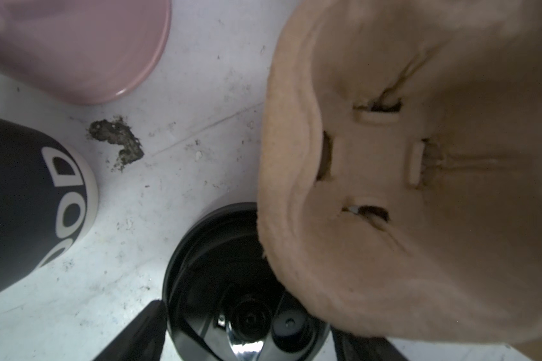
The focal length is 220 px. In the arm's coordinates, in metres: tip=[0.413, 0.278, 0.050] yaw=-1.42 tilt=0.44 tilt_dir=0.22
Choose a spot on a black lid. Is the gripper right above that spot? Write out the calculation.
Black lid: pixel (242, 317)
Where the gripper would land: (244, 305)
Gap right in the image ~ -0.001 m
Gap up in the image ~ -0.006 m
Image right, in the arm's axes = (cos(yaw), sin(yaw)) = (cos(-1.42), sin(-1.42)) = (0.150, -0.989)
Image up, in the arm's axes = (-sin(yaw), cos(yaw)) = (0.989, 0.150)
Move = gap right * image right + gap up * image up = -0.001 * (0.150, -0.989) + (-0.006) * (0.989, 0.150) = (-0.006, 0.000) m
Target = tip + move = (0.413, 0.278) + (-0.006, 0.000) = (0.407, 0.278) m
Distance to move = sqrt((-0.006)**2 + 0.000**2) = 0.006 m
Lined up (within 0.02 m)? 0.006 < 0.02, so yes
